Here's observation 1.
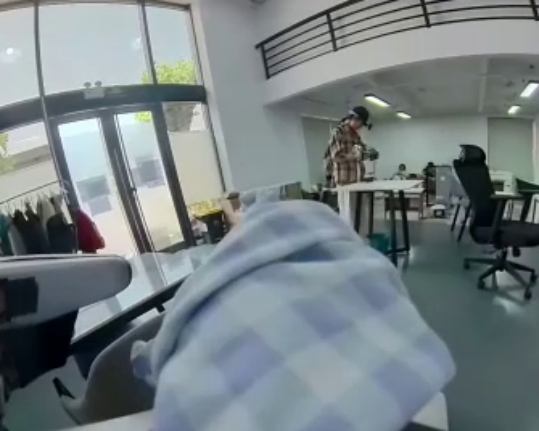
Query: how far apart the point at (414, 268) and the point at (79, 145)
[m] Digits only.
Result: 4.14
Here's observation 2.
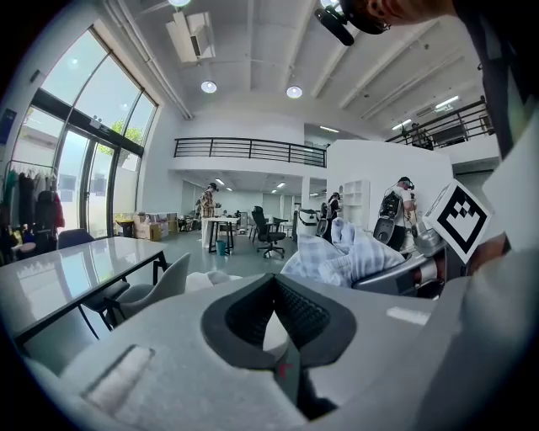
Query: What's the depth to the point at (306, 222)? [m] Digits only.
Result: 3.57
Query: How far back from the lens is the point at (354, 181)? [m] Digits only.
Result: 2.86
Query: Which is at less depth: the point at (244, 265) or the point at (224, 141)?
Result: point at (244, 265)
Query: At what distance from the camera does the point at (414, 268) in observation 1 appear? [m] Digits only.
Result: 1.95
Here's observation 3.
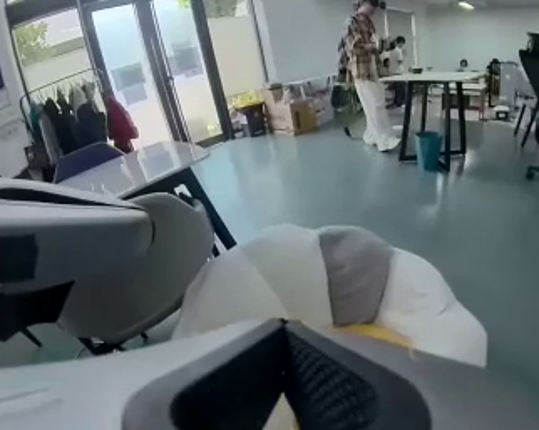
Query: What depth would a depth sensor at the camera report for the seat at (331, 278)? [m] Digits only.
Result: 0.74
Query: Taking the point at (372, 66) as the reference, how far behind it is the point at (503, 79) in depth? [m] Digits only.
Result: 1.28
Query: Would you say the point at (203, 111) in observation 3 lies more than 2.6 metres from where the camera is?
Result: yes
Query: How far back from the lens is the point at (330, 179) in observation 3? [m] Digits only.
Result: 2.00
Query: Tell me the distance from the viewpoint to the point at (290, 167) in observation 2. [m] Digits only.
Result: 4.26
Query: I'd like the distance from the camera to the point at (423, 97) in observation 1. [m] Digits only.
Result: 4.92
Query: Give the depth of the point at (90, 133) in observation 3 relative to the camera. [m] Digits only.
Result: 2.11
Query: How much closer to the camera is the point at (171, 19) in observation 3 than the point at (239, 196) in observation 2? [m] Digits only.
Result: 4.68
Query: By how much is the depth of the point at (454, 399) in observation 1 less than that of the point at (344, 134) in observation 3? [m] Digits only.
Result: 2.40
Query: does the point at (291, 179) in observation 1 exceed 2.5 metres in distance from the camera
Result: yes
